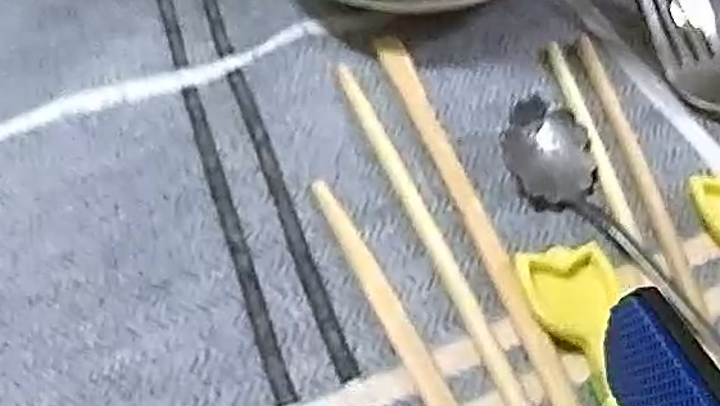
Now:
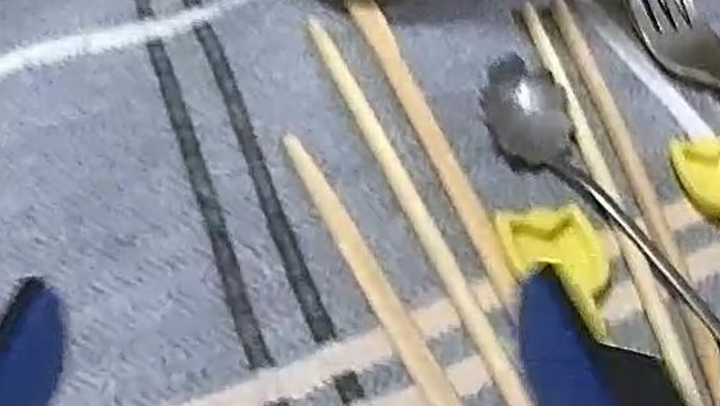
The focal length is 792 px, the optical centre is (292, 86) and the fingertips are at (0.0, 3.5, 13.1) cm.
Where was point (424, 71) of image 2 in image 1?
[449, 113]
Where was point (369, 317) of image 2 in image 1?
[391, 356]
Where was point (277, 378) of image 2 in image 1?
out of view
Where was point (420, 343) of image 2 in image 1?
[439, 381]
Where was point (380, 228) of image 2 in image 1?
[404, 269]
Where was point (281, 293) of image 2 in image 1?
[307, 333]
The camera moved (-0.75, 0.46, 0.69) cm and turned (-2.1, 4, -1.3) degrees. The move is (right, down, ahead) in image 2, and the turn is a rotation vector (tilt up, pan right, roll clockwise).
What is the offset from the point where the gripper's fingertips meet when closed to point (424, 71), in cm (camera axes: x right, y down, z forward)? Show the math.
Match in image 1: (449, 113)
Lens distortion: small
Corrected for the turn = (449, 113) rotated by (2.1, -4, 1.3) degrees = (392, 87)
Parallax in x = 392 - 424 = -32 px
Pixels from centre = 392 - 292 = 100 px
Depth = (focal length * move right - pixels from centre * move ahead) / parallax = (792 * (-0.75) - 100 * 0.69) / (-32) = (-594 - 69) / (-32) = -663 / (-32) = 20.7 cm
Right of the camera = (x - centre x) * depth / focal length = (424 - 292) * 20.7 / 792 = 3.5 cm
Down from the camera = (y - centre y) * depth / focal length = (71 - 86) * 20.7 / 792 = -0.4 cm
From the fingertips = (right, down, depth) - fingertips = (3.5, -0.4, 20.7) - (0.0, 3.5, 13.1) = (3.5, -3.9, 7.6) cm
Would closing now pinch that exact spot? no
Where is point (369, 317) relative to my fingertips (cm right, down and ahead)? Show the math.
Match in image 1: (391, 356)
Lens distortion: small
Corrected for the turn = (391, 356) rotated by (2.1, -4, 1.3) degrees = (329, 324)
Parallax in x = 329 - 369 = -40 px
Pixels from centre = 329 - 292 = 37 px
Depth = (focal length * move right - pixels from centre * move ahead) / parallax = (792 * (-0.75) - 37 * 0.69) / (-40) = (-594 - 25.53) / (-40) = -619.53 / (-40) = 15.5 cm
Right of the camera: about 1.6 cm
Down from the camera: about 4.7 cm
From the fingertips = (right, down, depth) - fingertips = (1.6, 4.7, 15.5) - (0.0, 3.5, 13.1) = (1.6, 1.2, 2.4) cm
Would closing now pinch that exact spot? no
